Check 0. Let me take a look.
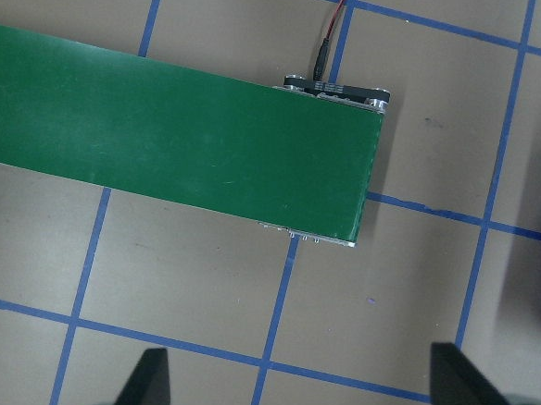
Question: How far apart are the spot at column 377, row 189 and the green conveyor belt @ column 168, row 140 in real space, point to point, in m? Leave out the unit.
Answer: 0.268

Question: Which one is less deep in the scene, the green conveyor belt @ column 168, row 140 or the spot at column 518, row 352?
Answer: green conveyor belt @ column 168, row 140

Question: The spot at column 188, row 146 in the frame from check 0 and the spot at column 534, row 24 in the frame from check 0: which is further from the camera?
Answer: spot at column 534, row 24 in the frame from check 0

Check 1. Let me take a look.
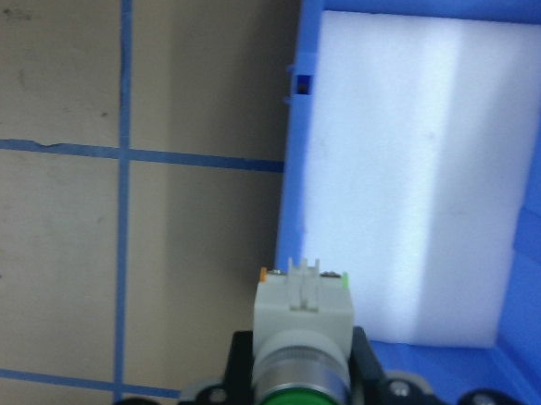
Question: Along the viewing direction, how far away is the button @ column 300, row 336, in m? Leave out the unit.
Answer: 0.135

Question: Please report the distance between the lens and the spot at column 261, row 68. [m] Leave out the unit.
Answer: 0.358

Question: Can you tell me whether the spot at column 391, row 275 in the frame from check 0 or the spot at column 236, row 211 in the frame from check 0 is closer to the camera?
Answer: spot at column 236, row 211 in the frame from check 0

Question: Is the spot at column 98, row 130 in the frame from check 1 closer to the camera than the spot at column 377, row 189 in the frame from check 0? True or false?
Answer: True

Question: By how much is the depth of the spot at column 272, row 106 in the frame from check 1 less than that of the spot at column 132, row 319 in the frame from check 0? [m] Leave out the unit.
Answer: 0.169

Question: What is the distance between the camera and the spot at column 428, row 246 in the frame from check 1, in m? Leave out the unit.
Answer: 0.381

